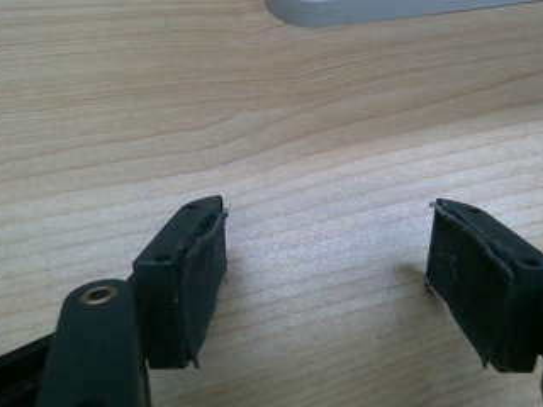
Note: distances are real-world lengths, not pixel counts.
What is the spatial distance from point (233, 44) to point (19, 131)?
0.089 m

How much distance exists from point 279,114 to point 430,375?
0.099m

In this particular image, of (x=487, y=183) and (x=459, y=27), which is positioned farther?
(x=459, y=27)

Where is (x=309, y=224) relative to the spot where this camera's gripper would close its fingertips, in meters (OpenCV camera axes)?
(-0.004, -0.001, 0.004)

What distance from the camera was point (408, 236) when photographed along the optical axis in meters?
0.113

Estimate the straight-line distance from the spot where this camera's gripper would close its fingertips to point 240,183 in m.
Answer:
0.033

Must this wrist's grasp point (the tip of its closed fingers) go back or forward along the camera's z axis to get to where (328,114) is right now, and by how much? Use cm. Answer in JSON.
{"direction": "forward", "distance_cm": 2.7}

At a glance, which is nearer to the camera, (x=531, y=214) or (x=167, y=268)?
(x=167, y=268)

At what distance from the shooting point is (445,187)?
0.400 feet

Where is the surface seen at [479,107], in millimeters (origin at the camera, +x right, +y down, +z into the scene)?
(82, -38, 140)

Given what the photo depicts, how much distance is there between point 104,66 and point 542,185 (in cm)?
17.3

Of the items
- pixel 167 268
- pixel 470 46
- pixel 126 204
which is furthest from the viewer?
pixel 470 46

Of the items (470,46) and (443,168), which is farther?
(470,46)

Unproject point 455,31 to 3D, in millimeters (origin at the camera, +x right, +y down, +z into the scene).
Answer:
(85, -80, 164)

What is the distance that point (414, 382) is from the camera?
0.093 m

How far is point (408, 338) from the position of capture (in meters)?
0.098

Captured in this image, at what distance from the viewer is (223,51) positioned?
6.25 inches

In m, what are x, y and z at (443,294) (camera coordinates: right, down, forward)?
(0.045, 0.024, 0.093)

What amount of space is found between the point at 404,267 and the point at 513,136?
72 mm

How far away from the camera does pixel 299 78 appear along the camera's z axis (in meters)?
0.150

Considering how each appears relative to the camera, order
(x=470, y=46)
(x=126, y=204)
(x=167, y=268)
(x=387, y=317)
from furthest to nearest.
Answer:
(x=470, y=46)
(x=126, y=204)
(x=387, y=317)
(x=167, y=268)

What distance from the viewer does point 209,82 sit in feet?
0.490

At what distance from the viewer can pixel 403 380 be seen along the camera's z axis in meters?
0.093

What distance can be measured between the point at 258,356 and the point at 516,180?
10.4 cm

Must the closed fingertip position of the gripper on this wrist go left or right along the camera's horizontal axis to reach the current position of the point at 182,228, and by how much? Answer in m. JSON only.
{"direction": "left", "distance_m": 0.035}

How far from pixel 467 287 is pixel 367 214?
0.150ft

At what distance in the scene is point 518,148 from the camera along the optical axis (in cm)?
13.0
